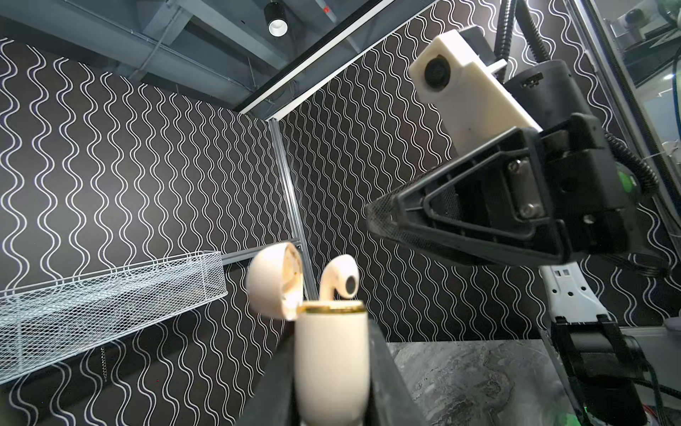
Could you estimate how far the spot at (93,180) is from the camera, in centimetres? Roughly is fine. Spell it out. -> fifty-six centimetres
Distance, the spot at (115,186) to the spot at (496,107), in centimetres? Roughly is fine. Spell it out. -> seventy-nine centimetres
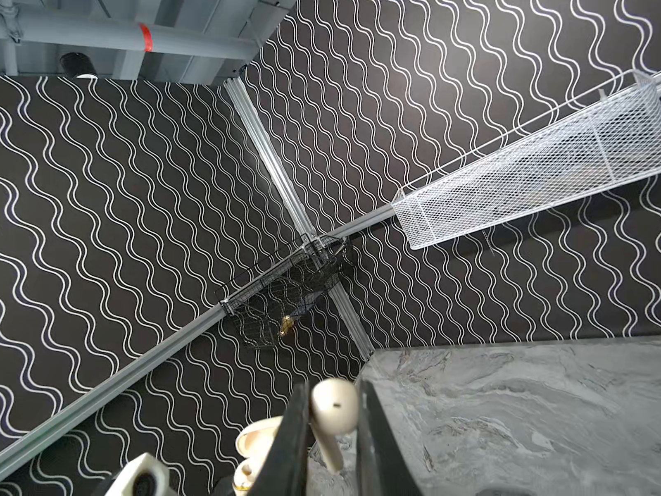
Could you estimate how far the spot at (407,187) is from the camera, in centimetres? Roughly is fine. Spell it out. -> seventy centimetres
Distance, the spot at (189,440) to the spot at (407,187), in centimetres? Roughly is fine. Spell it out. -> seventy-one centimetres
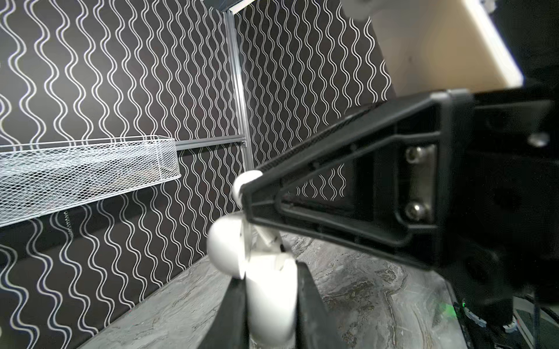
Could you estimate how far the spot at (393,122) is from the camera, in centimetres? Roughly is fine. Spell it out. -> seven centimetres
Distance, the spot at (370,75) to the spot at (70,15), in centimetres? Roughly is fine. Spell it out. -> eighty-five centimetres
